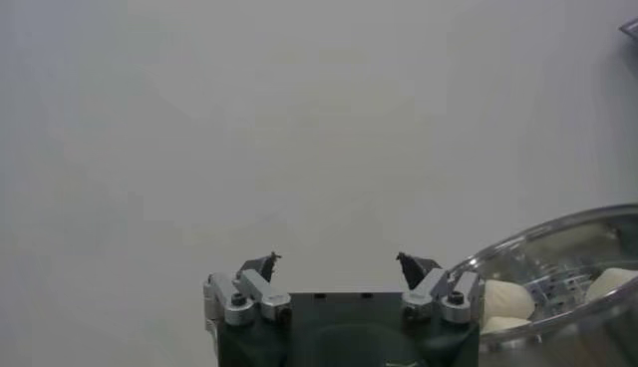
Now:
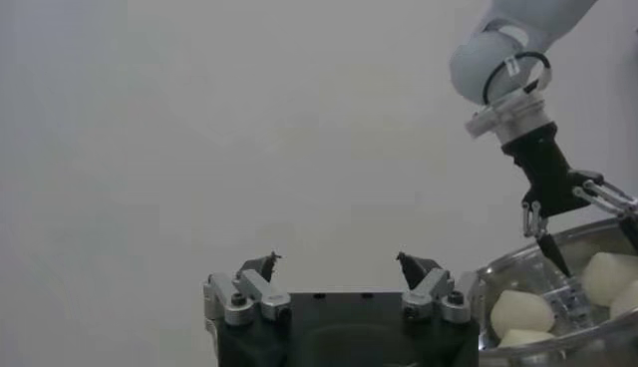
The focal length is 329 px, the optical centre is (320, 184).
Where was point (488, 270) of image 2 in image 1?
[472, 262]
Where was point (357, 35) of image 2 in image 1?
[346, 27]
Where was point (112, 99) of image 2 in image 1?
[97, 89]
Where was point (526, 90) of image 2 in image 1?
moved
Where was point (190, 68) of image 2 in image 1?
[178, 58]
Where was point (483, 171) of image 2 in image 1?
[470, 164]
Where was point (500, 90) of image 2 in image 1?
moved
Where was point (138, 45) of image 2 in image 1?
[123, 34]
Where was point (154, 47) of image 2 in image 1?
[140, 36]
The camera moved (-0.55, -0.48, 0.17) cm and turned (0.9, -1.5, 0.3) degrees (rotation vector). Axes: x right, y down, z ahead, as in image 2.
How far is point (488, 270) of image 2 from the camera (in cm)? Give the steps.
Same point in image 1: (472, 262)
Lens distortion: small
Corrected for the turn = (472, 262) rotated by (-0.9, 1.5, -0.3) degrees = (484, 268)
Disparity in x = 484 - 488 = -4 px, too small to triangulate
Estimated depth ≈ 49.0 cm
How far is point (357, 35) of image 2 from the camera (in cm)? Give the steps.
Same point in image 1: (346, 27)
Lens distortion: small
Corrected for the turn = (346, 27) rotated by (-0.9, 1.5, -0.3) degrees = (354, 33)
Disparity in x = 354 - 357 = -3 px, too small to triangulate
Estimated depth ≈ 75.3 cm
